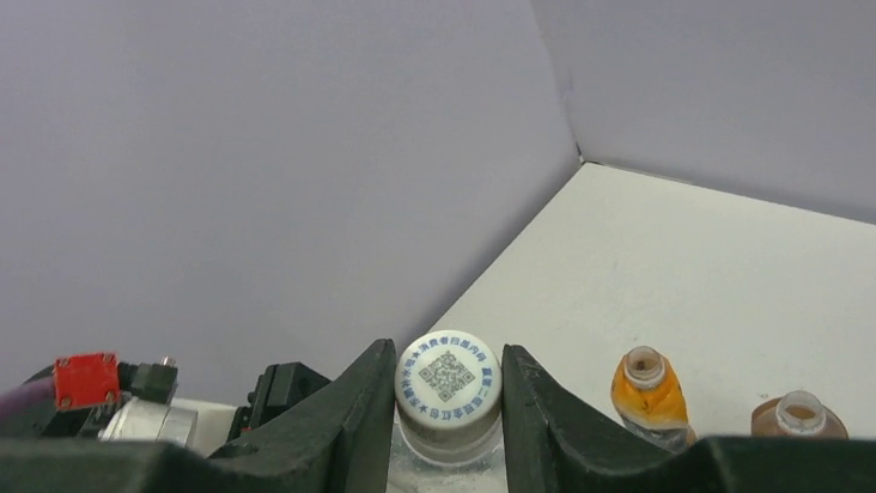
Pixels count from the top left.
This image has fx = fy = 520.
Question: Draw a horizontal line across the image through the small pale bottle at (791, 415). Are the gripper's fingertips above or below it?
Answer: Above

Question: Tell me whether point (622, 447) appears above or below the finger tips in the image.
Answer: Below

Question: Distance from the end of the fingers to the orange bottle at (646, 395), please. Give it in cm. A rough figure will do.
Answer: Roughly 31 cm

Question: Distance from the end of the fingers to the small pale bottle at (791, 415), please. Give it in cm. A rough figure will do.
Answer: Roughly 35 cm

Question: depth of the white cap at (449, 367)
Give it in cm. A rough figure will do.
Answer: Roughly 14 cm

